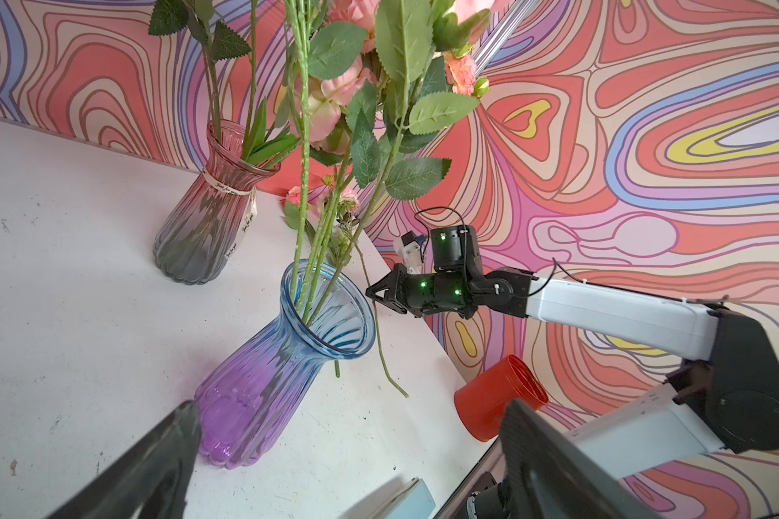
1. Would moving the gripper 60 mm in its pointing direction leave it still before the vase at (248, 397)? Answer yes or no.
Yes
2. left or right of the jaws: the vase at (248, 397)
Left
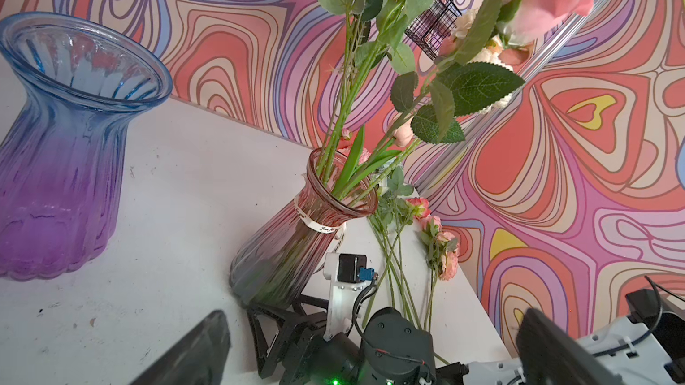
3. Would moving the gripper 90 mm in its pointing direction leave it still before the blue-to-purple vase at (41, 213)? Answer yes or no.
Yes
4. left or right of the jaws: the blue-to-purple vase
Left
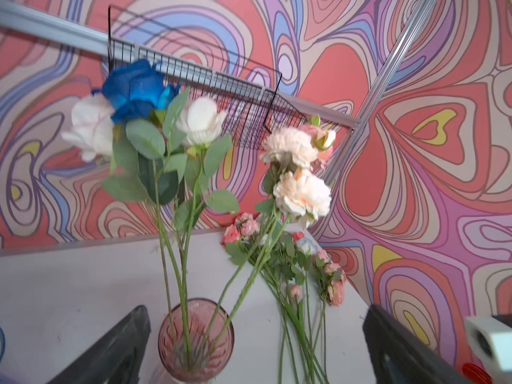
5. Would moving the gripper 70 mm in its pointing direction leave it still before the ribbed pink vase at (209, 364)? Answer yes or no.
Yes
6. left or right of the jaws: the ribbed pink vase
Left
